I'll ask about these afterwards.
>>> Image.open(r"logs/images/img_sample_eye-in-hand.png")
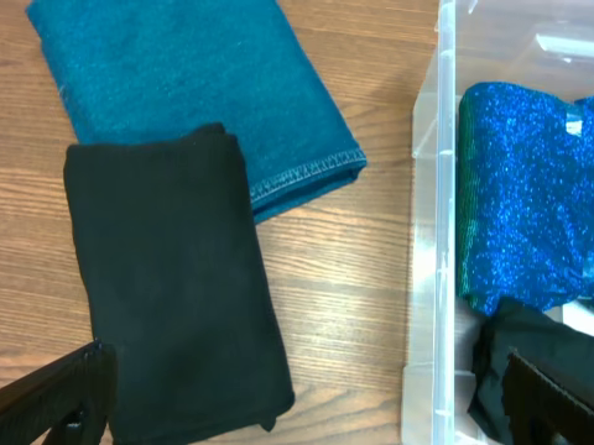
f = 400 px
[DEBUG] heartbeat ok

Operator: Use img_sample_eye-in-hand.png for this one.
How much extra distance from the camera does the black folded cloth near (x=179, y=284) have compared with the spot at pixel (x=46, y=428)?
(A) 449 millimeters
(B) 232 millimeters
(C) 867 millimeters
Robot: B
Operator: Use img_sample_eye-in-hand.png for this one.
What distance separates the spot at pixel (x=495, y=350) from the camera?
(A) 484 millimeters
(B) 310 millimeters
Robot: B
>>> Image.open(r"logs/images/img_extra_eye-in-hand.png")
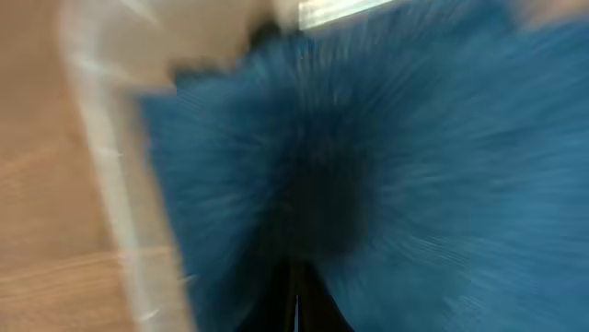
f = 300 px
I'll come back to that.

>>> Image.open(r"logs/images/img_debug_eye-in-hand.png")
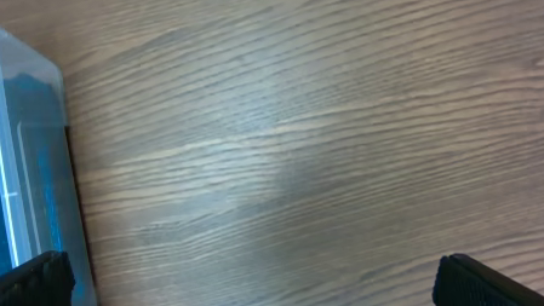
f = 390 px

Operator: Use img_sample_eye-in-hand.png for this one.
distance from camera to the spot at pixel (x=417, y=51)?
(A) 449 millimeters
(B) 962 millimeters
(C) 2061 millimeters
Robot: A
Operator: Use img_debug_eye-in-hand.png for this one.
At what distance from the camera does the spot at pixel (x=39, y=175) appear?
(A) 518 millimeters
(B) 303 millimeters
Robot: B
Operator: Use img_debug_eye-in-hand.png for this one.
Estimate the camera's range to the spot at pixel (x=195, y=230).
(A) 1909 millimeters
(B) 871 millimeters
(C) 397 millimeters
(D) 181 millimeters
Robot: C
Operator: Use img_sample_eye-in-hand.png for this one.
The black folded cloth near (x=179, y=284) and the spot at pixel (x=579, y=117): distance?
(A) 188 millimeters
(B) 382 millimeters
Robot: B
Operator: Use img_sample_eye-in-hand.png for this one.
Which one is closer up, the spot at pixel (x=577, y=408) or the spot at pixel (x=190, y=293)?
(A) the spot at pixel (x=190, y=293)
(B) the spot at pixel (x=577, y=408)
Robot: B
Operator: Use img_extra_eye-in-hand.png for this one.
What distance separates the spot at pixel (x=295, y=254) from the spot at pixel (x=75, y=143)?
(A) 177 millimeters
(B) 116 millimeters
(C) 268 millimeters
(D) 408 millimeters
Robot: B
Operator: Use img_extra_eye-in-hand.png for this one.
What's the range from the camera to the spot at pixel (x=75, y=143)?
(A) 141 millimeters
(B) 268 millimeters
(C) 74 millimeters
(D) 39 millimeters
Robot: A
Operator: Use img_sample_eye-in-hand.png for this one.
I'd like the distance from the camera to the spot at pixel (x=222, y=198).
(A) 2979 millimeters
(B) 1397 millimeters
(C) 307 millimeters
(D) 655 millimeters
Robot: C
